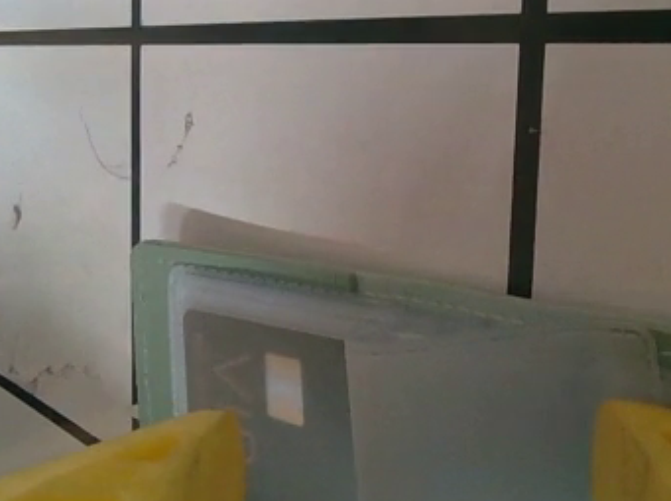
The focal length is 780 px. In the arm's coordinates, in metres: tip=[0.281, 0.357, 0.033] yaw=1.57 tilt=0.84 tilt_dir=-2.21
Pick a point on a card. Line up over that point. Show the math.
Card: at (252, 409)
Where the gripper would land: (459, 428)
Offset right in the picture ≈ -0.046 m
Offset up in the picture ≈ -0.008 m, ignoring height (the point only appears above the landing spot because of the viewpoint)
Picture right, in the arm's axes = (cos(yaw), sin(yaw)) = (cos(1.57), sin(1.57)) = (0.001, 1.000)
Picture up, in the arm's axes = (-sin(yaw), cos(yaw)) = (-1.000, 0.001)
Move = offset right · picture right + offset up · picture up = -0.046 · (0.001, 1.000) + (-0.008) · (-1.000, 0.001) = (0.008, -0.046) m
New position = tip + move = (0.281, 0.357) + (0.008, -0.046) = (0.289, 0.311) m
Distance to move = √(0.008² + (-0.046)²) = 0.047 m
Lined up to begin with (within 0.02 m)? 0.047 ≥ 0.02, so no
